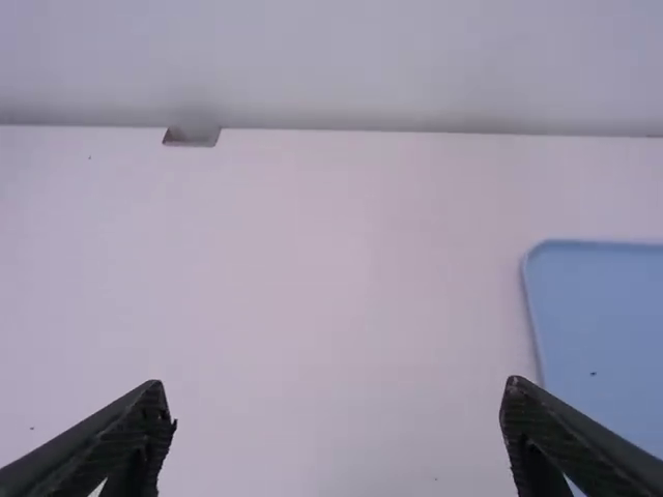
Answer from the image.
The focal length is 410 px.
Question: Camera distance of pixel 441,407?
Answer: 29.8 cm.

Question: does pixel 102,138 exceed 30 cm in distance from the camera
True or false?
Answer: True.

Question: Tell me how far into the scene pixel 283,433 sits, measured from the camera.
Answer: 29.4 cm.

